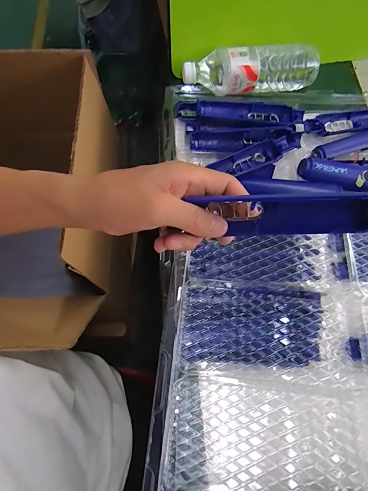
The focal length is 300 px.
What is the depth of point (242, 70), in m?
0.485
